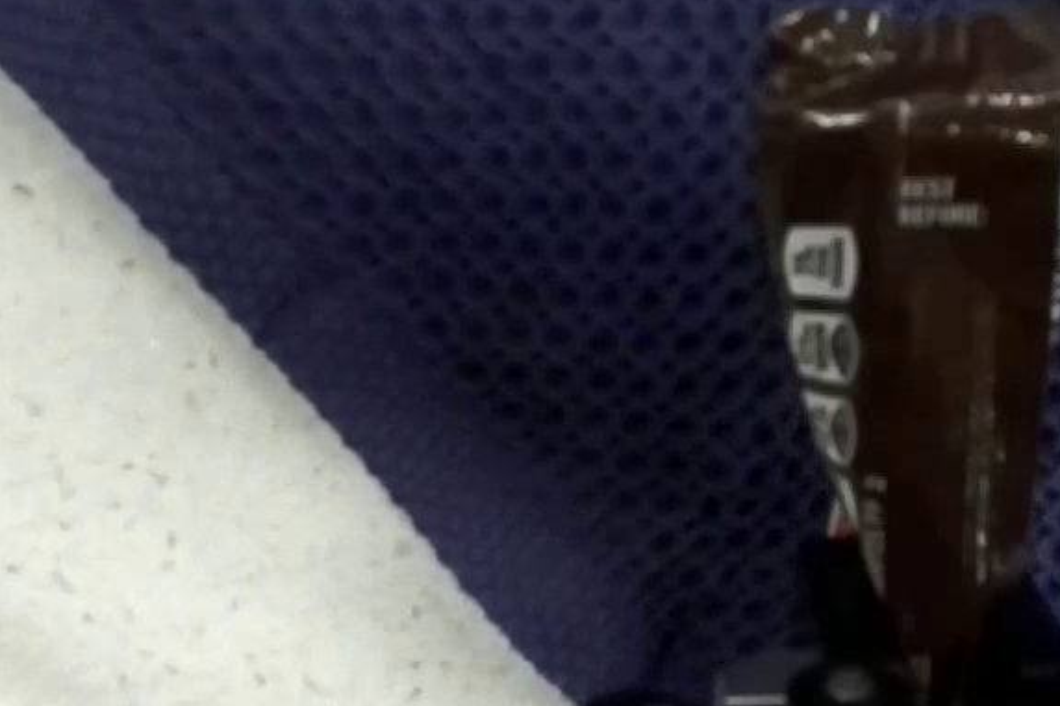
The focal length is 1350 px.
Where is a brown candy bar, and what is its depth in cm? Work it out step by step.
Location: (947, 277)
Edge pixels: (893, 619), (933, 17)
Size in the image = √((933 − 893)² + (619 − 17)²) = 603 px
Physical size ≈ 6.1 cm
Depth = focal length × physical size / size in the image = 1350 × 6.1 / 603 = 13.7 cm
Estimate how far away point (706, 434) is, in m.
0.18
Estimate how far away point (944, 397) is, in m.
0.13
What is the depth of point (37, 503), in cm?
20.7
